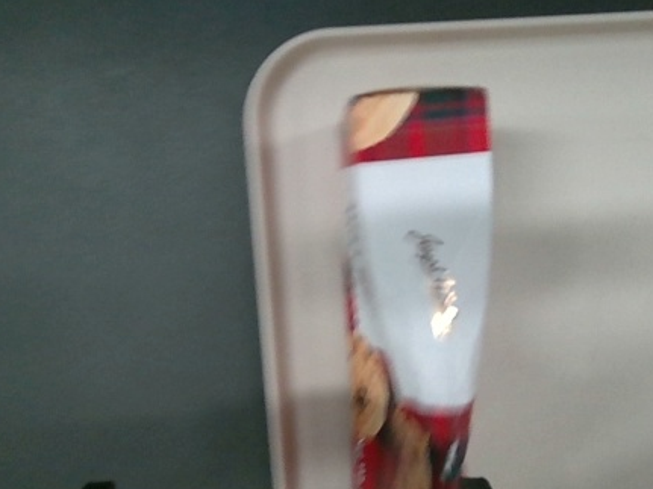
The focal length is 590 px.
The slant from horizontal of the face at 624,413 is 1 degree.
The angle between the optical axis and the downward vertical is 4 degrees.
